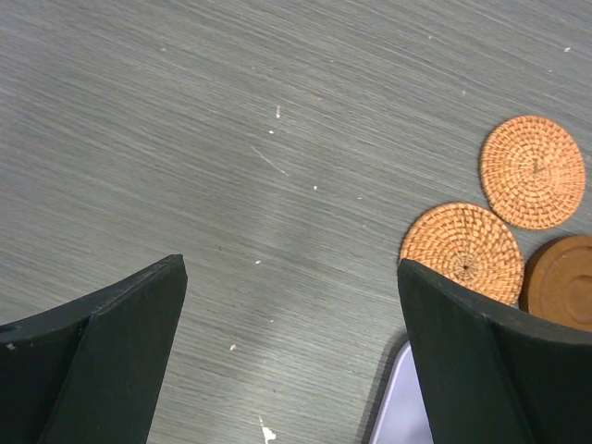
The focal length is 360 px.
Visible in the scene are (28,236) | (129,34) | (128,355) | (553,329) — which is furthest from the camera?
(129,34)

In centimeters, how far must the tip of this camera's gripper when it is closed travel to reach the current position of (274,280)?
12.7

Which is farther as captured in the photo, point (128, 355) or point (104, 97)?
point (104, 97)

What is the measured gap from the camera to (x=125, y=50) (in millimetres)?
274

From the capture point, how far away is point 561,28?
0.324 meters

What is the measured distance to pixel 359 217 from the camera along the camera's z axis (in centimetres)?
28.6

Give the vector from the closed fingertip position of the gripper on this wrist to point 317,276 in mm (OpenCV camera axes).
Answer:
(19, 23, 128)

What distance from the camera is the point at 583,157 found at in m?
0.316

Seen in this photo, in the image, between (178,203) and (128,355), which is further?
(178,203)

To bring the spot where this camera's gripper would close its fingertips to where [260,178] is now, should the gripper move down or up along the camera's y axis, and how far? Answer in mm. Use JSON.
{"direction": "up", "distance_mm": 52}

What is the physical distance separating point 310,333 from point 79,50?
0.276m

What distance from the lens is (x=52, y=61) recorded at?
10.49 inches

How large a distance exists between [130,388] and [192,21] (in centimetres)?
27.7

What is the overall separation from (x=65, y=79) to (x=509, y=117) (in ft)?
1.178

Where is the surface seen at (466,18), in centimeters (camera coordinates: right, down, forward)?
(14.9, -17.9, 31.3)

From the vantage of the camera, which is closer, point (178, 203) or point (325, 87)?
point (178, 203)

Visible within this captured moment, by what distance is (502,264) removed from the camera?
0.960 feet

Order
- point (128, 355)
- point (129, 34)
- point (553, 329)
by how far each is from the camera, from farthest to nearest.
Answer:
1. point (129, 34)
2. point (128, 355)
3. point (553, 329)

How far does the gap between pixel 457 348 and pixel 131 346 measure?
8.9 cm

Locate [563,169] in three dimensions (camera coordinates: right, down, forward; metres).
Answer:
(0.229, -0.046, 0.306)

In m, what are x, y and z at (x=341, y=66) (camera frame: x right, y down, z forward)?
(0.037, -0.129, 0.295)

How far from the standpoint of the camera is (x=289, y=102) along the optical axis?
0.940ft

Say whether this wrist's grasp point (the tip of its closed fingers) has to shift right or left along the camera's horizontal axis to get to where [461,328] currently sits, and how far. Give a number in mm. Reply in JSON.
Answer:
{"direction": "right", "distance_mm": 45}

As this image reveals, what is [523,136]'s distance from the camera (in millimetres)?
304

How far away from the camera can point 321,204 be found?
28.3cm

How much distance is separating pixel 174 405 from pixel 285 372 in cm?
8.2

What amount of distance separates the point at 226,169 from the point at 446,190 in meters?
0.179
